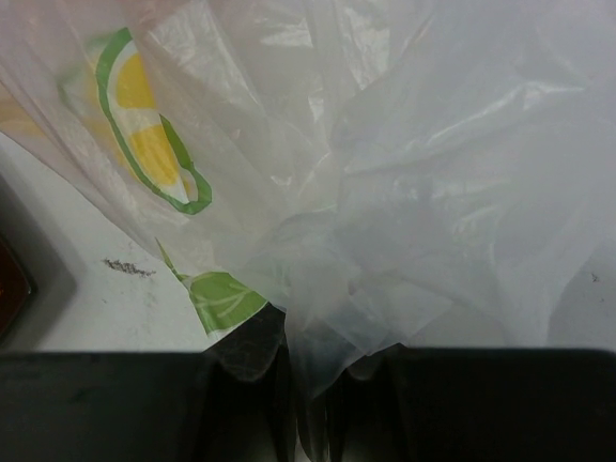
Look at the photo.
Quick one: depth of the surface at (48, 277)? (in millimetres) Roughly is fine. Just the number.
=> 193
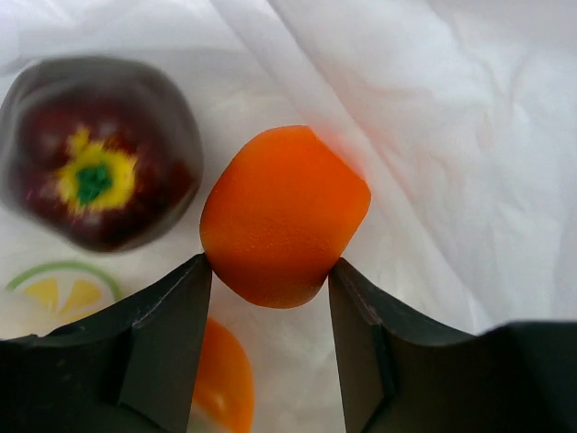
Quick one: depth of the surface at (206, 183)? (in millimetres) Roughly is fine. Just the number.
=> 185
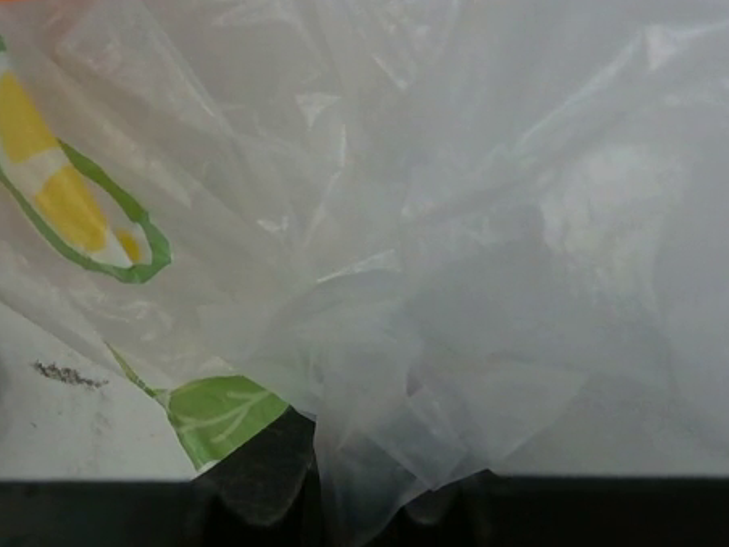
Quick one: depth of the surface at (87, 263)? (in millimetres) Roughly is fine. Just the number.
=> 168
